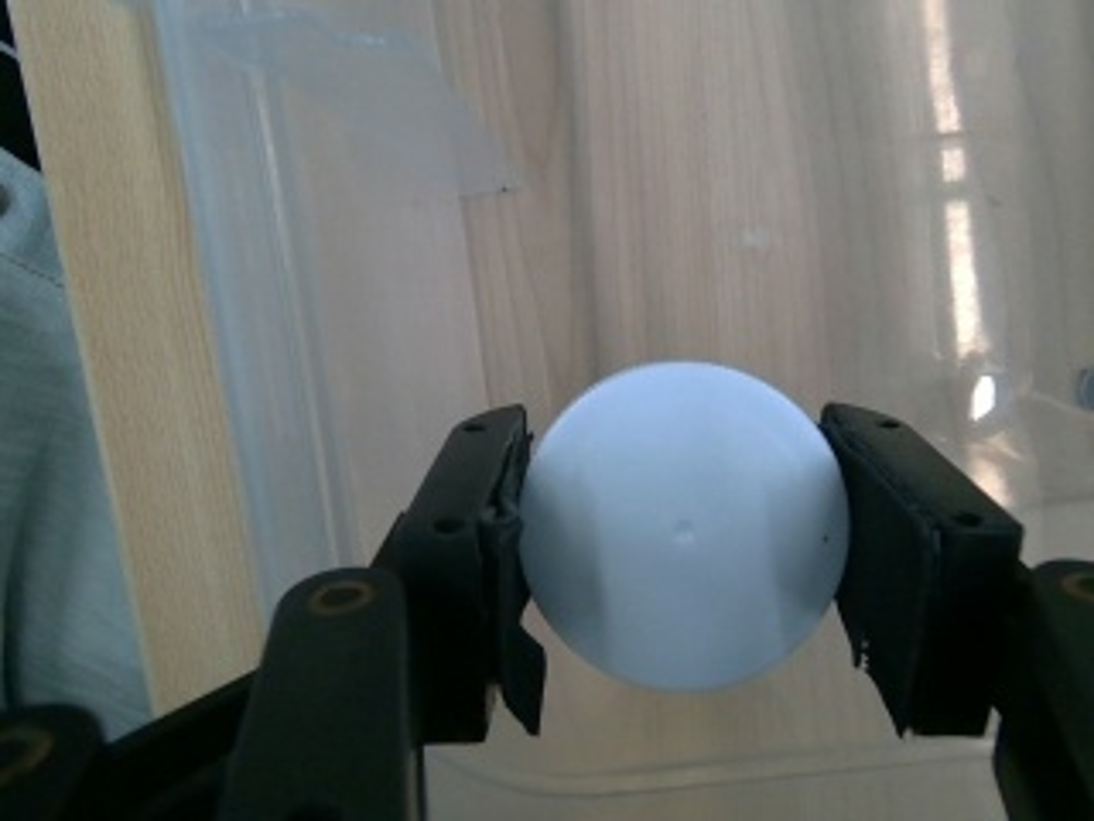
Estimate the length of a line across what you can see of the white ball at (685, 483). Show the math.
True size ≈ 3.9 cm
Edge pixels: (685, 364), (685, 689)
Apparent size = 689 - 364 = 325 px
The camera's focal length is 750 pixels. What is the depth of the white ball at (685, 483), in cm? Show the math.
Depth = focal length × true size / apparent size = 750 × 3.9 / 325 = 9.0 cm
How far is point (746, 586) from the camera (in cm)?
8.8
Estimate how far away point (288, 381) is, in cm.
18.3
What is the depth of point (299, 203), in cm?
17.8
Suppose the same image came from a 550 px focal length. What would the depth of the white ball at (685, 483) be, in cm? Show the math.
Depth = focal length × true size / apparent size = 550 × 3.9 / 325 = 6.6 cm
